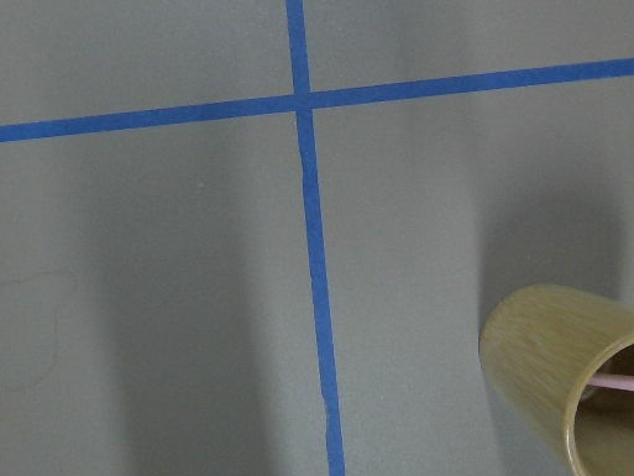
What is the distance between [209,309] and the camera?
356 millimetres

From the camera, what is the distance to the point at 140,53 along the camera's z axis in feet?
1.142

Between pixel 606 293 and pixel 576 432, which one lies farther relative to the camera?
pixel 606 293

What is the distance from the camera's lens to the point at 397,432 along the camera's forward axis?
35.7 centimetres

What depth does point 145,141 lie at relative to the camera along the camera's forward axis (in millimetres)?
351

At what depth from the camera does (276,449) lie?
36.0 cm

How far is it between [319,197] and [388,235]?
0.159ft

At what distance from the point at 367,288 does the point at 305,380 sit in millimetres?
69

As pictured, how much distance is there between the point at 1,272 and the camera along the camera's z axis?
35.9 cm

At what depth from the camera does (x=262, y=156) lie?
35.0 cm

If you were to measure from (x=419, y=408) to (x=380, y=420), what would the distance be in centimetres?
2.6

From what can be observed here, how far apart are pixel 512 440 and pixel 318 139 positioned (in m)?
0.220

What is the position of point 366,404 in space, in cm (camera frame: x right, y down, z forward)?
(3.1, 10.4, 35.6)

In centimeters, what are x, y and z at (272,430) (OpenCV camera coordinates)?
(-2.8, 12.1, 35.9)

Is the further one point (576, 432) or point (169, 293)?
point (169, 293)

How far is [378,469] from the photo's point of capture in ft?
1.176

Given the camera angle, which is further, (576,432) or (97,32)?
(97,32)

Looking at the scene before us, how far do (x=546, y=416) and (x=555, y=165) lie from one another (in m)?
0.164

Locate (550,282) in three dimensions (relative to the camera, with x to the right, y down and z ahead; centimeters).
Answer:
(14.2, 2.7, 34.9)

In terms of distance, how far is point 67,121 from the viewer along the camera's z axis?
0.351 metres

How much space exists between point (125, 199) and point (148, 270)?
46 mm
